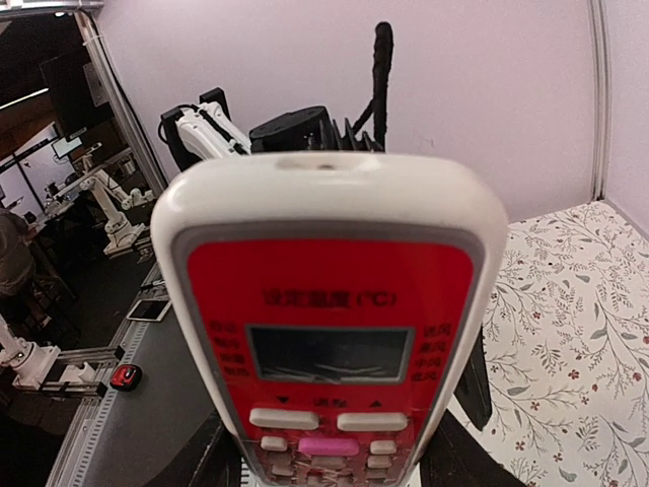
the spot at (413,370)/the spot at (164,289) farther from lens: The spot at (164,289)
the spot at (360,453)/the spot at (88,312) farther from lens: The spot at (88,312)
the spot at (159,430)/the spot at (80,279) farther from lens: The spot at (80,279)
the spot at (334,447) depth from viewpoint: 0.075 m
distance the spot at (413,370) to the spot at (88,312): 3.339 m
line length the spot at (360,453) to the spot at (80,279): 4.202 m
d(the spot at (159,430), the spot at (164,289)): 0.461 m
